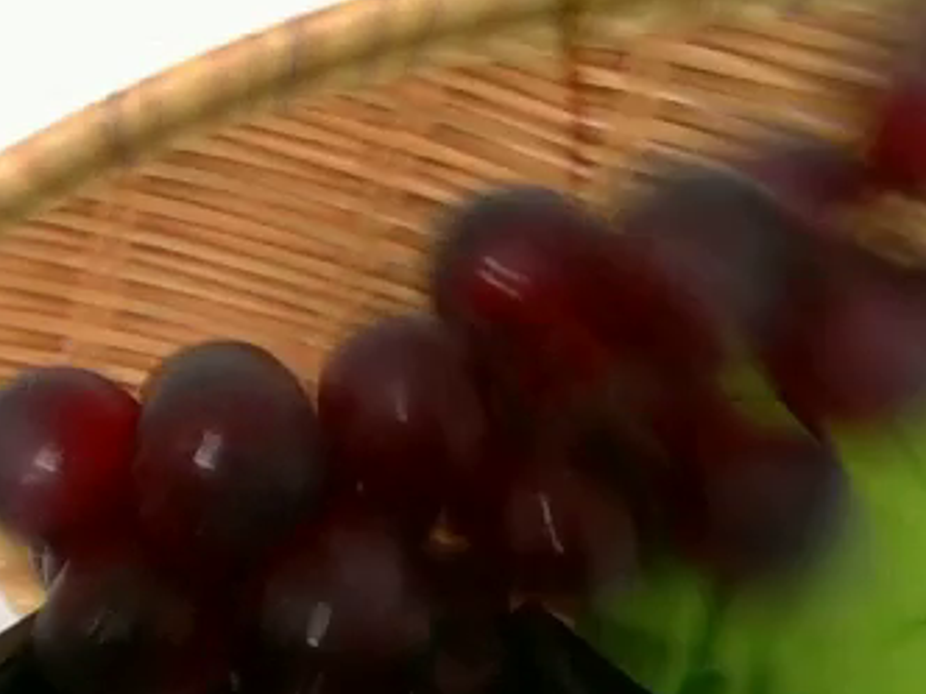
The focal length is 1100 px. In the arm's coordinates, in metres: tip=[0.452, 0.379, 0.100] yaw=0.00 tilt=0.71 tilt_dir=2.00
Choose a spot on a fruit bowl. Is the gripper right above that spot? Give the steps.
Fruit bowl: at (257, 193)
Where the gripper would land: (294, 617)
Error right in the image ≈ -0.026 m
Error up in the image ≈ 0.056 m
Image right, in the arm's axes = (cos(yaw), sin(yaw)) = (cos(0.00), sin(0.00)) = (1.000, 0.000)
Image up, in the arm's axes = (-sin(yaw), cos(yaw)) = (0.000, 1.000)
Move = error right × image right + error up × image up = -0.026 × (1.000, 0.000) + 0.056 × (0.000, 1.000) = (-0.026, 0.056) m
New position = tip + move = (0.452, 0.379) + (-0.026, 0.056) = (0.426, 0.435) m
Length of the move = √((-0.026)² + 0.056²) = 0.062 m
Lined up (within 0.02 m)? 0.062 ≥ 0.02, so no
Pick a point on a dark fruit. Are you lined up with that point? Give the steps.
Dark fruit: at (51, 436)
Where the gripper would land: (294, 617)
Error right in the image ≈ -0.016 m
Error up in the image ≈ 0.029 m
Image right, in the arm's axes = (cos(yaw), sin(yaw)) = (cos(0.00), sin(0.00)) = (1.000, 0.000)
Image up, in the arm's axes = (-sin(yaw), cos(yaw)) = (0.000, 1.000)
Move = error right × image right + error up × image up = -0.016 × (1.000, 0.000) + 0.029 × (0.000, 1.000) = (-0.016, 0.029) m
New position = tip + move = (0.452, 0.379) + (-0.016, 0.029) = (0.436, 0.408) m
Length of the move = √((-0.016)² + 0.029²) = 0.033 m
Lined up (within 0.02 m)? 0.033 ≥ 0.02, so no
